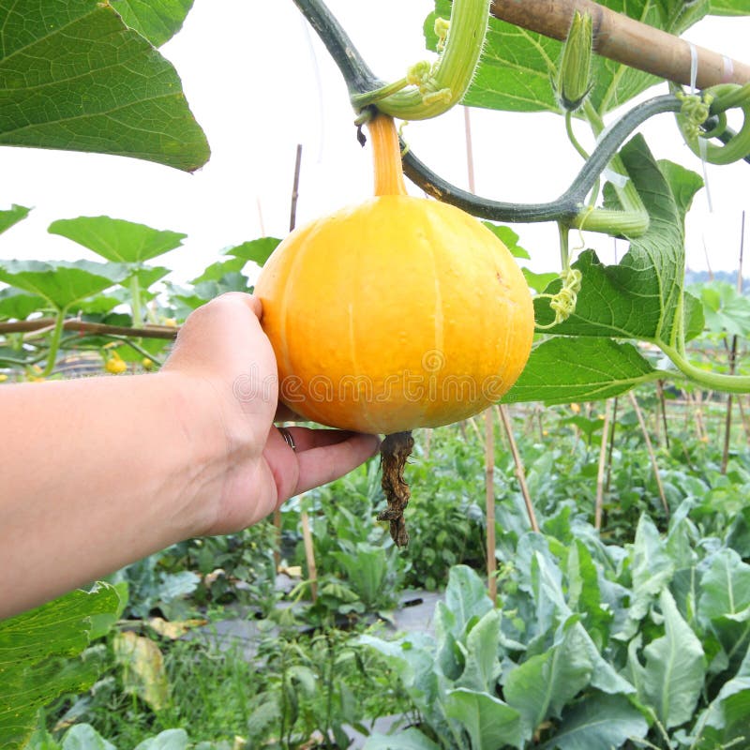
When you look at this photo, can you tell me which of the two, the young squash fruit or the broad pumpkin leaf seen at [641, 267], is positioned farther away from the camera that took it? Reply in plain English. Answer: I'd go with the broad pumpkin leaf.
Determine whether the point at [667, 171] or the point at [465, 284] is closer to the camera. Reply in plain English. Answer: The point at [465, 284].
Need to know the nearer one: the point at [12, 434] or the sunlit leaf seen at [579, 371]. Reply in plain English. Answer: It looks like the point at [12, 434] is nearer.
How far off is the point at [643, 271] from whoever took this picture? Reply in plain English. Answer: 0.762 meters, roughly.
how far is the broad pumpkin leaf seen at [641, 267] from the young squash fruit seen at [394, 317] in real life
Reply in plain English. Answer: Just about 0.273 meters.
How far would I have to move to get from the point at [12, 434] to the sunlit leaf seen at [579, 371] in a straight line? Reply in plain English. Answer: Best guess: 0.473 meters.
